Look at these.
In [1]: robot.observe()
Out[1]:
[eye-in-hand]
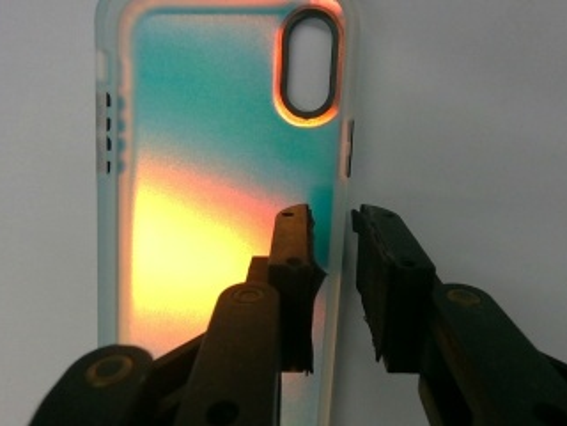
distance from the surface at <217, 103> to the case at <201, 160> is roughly 0.02 metres
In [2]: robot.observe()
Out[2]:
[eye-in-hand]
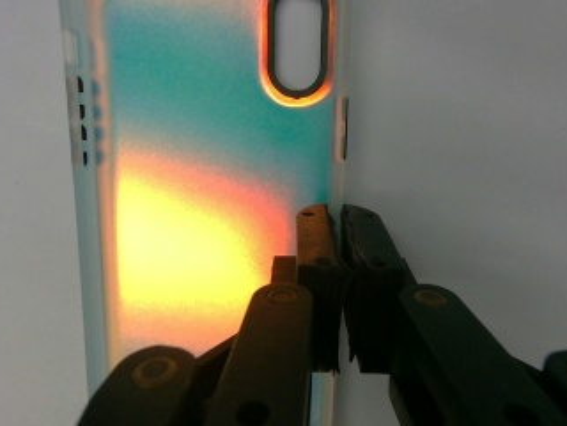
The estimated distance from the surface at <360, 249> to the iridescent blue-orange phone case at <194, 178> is 0.06 metres.
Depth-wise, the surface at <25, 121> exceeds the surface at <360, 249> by 0.04 metres.
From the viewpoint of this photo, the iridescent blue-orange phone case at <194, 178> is 0.11 metres away.
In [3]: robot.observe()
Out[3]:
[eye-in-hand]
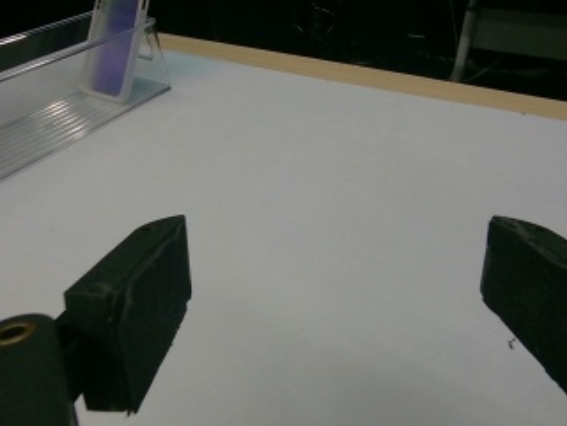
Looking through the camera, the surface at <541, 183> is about 0.27 metres away.
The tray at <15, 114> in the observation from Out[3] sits 0.40 metres from the camera.
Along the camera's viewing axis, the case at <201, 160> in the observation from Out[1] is 0.12 metres out.
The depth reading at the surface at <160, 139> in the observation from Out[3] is 0.36 metres.
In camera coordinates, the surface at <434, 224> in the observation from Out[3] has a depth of 0.25 metres.
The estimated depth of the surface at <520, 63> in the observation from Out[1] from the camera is 0.10 metres.
